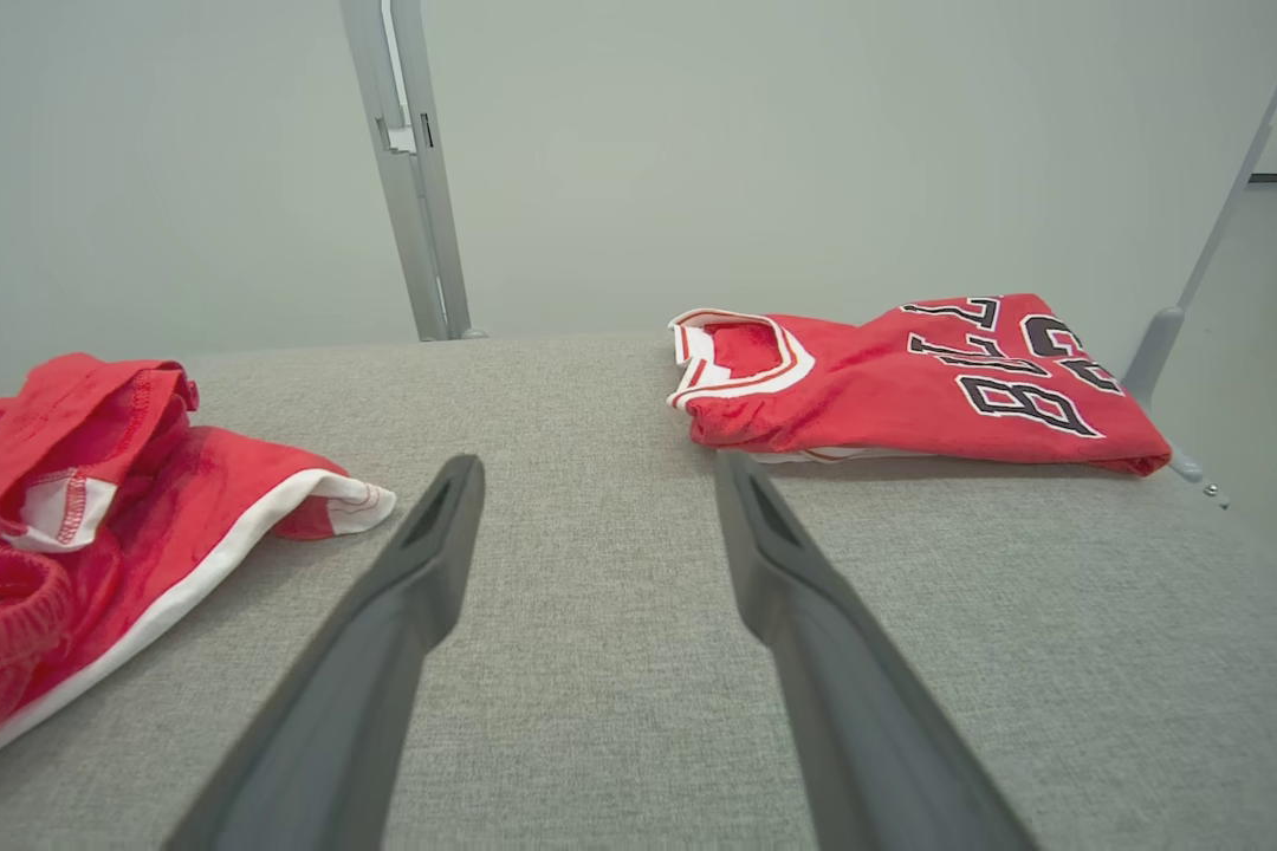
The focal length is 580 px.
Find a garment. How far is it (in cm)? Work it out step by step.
Location: (964, 379)
Edges: (683, 369), (1121, 386)
Apparent size = sqrt((1121 - 683)^2 + (386 - 369)^2) = 438 px
True size: about 23.5 cm
Distance = focal length * true size / apparent size = 580 * 23.5 / 438 = 31.1 cm
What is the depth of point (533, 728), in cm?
19.4
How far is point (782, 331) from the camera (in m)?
0.371
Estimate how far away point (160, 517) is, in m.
0.258
